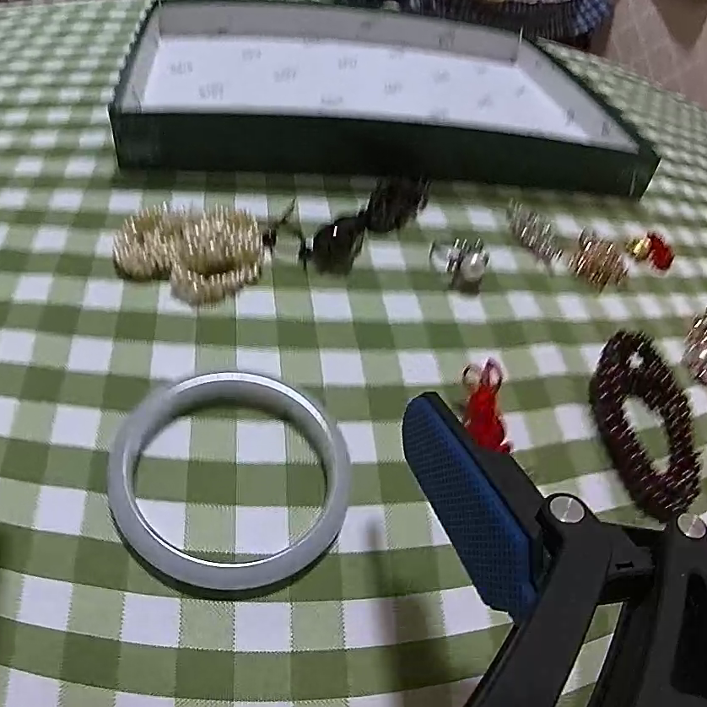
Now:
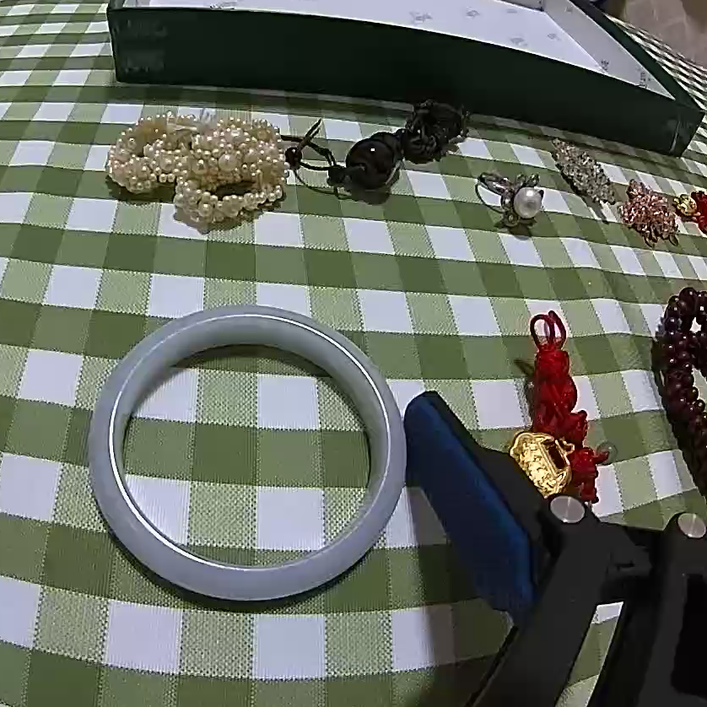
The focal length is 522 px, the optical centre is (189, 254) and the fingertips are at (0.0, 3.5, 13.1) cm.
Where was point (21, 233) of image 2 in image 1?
[45, 310]
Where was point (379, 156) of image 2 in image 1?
[341, 239]
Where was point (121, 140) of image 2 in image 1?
[124, 229]
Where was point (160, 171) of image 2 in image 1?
[158, 258]
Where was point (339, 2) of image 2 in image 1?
[317, 79]
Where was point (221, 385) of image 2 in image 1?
[208, 431]
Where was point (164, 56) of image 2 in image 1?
[158, 149]
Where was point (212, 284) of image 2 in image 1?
[201, 352]
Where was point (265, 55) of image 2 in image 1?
[246, 145]
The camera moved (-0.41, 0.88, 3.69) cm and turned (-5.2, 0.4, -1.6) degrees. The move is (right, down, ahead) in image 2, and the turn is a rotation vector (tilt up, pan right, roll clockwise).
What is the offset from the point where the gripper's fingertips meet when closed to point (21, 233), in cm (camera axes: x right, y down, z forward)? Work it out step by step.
Match in image 1: (45, 310)
Lens distortion: too large to triangulate
Depth: about 15.6 cm
Right of the camera: about -5.2 cm
Down from the camera: about -0.7 cm
From the fingertips = (right, down, depth) - fingertips = (-5.2, -0.7, 15.6) - (0.0, 3.5, 13.1) = (-5.2, -4.2, 2.5) cm
Between the fingers? no
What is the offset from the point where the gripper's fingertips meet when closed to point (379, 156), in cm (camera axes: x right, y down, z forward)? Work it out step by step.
Match in image 1: (341, 239)
Lens distortion: too large to triangulate
Depth: about 16.2 cm
Right of the camera: about 6.3 cm
Down from the camera: about -3.2 cm
From the fingertips = (right, down, depth) - fingertips = (6.3, -3.2, 16.2) - (0.0, 3.5, 13.1) = (6.3, -6.7, 3.1) cm
Between the fingers? no
